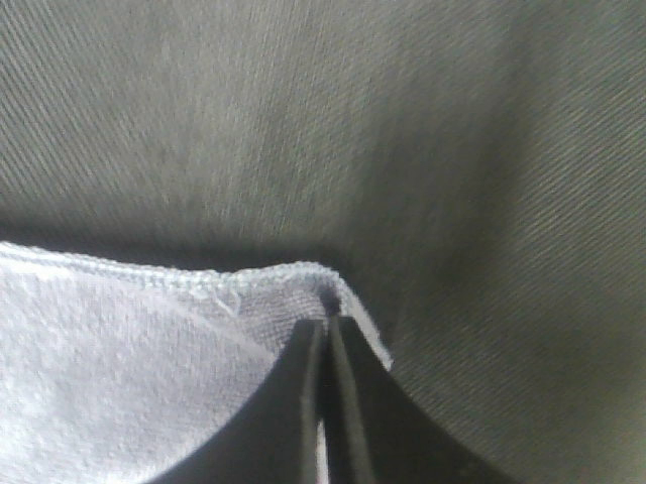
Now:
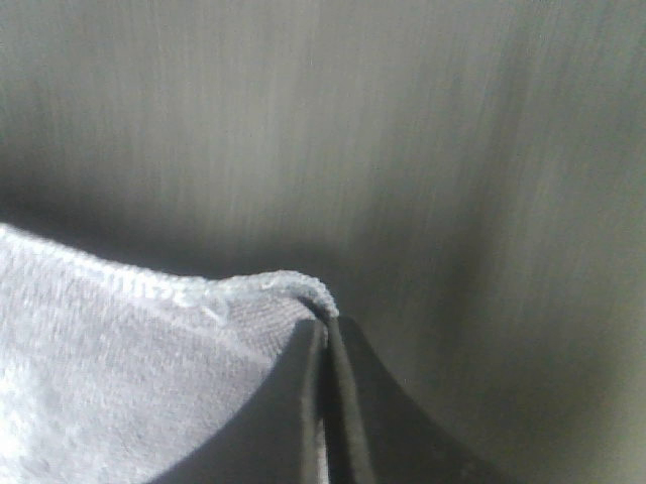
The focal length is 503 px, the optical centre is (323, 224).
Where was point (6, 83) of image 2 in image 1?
out of view
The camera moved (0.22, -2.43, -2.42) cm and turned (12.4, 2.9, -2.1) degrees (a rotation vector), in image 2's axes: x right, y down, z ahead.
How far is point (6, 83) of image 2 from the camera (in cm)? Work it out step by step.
Same point in image 1: out of view, so can't triangulate
Depth ≈ 17.2 cm
